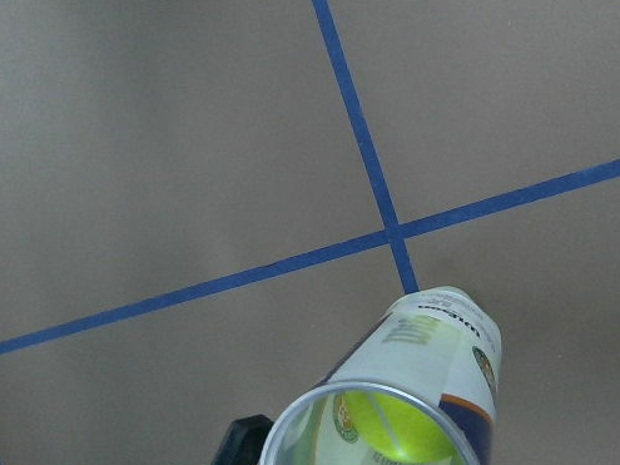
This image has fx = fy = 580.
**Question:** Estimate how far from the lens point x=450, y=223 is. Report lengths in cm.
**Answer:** 37.6 centimeters

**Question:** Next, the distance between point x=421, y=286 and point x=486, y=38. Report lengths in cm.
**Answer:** 16.5 centimeters

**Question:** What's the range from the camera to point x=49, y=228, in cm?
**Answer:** 48.0 centimeters

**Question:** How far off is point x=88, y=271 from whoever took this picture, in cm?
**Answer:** 47.1 centimeters

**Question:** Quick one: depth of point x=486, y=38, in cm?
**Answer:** 35.8 centimeters

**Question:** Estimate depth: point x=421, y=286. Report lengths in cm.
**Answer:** 38.6 centimeters

